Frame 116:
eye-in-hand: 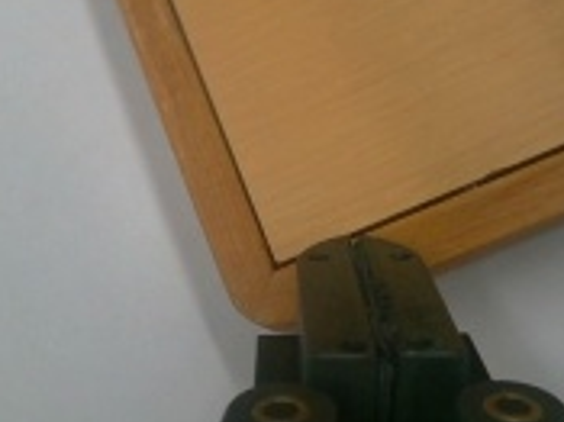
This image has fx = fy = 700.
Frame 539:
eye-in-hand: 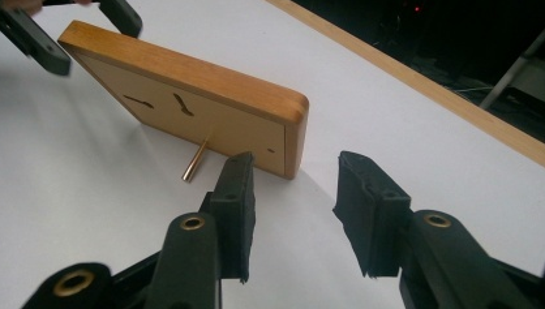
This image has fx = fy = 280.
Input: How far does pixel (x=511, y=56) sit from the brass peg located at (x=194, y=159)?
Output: 84.7 in
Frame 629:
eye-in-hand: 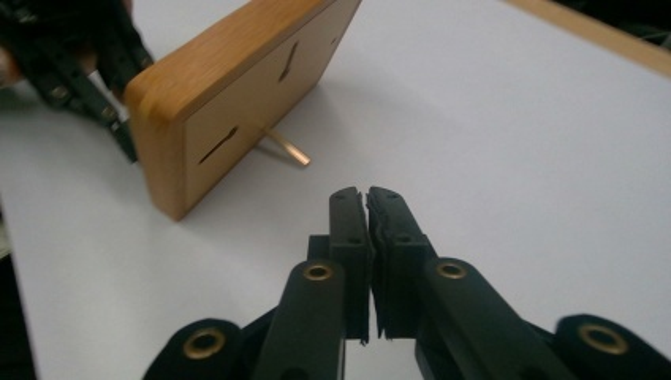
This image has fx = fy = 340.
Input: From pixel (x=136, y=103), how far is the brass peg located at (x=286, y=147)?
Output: 4.8 in
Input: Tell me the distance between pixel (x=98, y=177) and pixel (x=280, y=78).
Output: 5.7 in
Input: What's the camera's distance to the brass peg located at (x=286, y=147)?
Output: 9.6 in
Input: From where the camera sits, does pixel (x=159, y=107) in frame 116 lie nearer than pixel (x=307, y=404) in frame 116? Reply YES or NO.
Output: NO
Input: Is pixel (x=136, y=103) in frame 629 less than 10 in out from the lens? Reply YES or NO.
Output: YES
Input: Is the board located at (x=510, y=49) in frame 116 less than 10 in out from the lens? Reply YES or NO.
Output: YES
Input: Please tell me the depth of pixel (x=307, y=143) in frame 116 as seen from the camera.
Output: 4.7 in
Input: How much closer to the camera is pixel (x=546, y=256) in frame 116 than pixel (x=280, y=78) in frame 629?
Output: 2.9 in
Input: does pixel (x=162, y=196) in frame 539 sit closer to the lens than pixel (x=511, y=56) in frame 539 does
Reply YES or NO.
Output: YES
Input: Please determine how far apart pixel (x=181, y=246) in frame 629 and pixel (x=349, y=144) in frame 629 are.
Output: 5.2 in
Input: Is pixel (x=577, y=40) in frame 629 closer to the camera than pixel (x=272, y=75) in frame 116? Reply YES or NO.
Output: NO
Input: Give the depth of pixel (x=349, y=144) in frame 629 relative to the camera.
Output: 10.1 in
